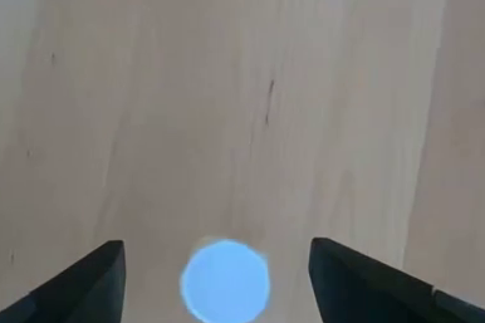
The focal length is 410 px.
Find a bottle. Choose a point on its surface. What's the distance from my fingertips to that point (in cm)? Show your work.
Where the fingertips would meet: pixel (224, 257), depth ≈ 10.9 cm
Bottle: pixel (224, 285), depth ≈ 12.0 cm
Ahead = object depth - fingertip depth = 12.0 - 10.9 = 1.1 cm
Right of the fingertips ≈ 0.1 cm
Down from the fingertips ≈ 1.0 cm
Straight-line distance = sqrt(ahead^2 + right^2 + down^2) = sqrt(1.1^2 + 0.1^2 + 1.0^2) = 1.5 cm
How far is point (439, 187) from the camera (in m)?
0.18
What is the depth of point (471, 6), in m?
0.19
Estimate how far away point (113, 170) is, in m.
0.18
